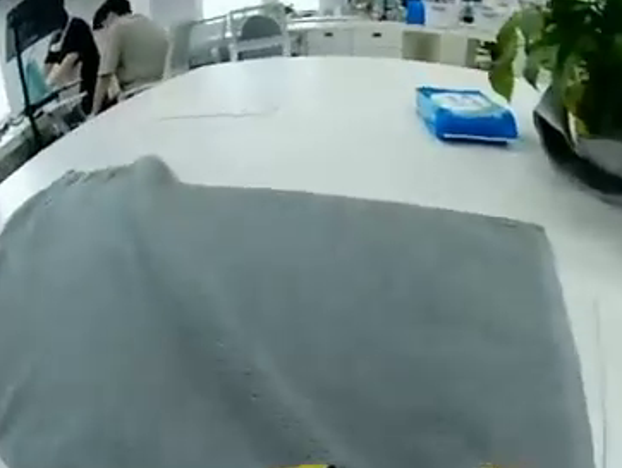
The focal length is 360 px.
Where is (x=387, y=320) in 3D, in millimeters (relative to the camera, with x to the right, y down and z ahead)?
(44, 50, 203)

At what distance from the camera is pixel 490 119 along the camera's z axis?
1.312 feet

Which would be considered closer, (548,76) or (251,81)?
(548,76)

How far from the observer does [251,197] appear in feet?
1.112

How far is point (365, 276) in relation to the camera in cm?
23.6

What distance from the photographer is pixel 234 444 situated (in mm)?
152

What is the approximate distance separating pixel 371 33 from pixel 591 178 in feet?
8.365

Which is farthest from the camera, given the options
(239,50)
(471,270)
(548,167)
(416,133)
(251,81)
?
(239,50)

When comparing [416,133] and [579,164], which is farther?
[416,133]

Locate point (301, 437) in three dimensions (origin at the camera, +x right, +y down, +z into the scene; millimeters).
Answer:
(-8, 94, 151)

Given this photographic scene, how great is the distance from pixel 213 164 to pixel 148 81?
1.863 m

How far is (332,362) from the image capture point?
0.184 meters

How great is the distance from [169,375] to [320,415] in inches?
3.65

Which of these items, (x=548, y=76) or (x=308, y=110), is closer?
(x=548, y=76)

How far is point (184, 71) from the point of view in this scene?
2.087 m

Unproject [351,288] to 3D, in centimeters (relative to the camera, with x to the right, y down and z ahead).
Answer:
(2.6, 3.5, 22.8)

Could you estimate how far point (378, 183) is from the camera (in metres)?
0.342

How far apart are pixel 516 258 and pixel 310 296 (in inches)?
5.98

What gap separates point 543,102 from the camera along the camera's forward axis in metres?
0.323

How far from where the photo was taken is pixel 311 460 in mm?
141

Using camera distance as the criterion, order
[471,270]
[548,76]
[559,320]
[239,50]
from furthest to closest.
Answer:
1. [239,50]
2. [548,76]
3. [471,270]
4. [559,320]

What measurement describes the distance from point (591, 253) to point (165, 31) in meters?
2.254

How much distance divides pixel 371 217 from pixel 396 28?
261.5cm
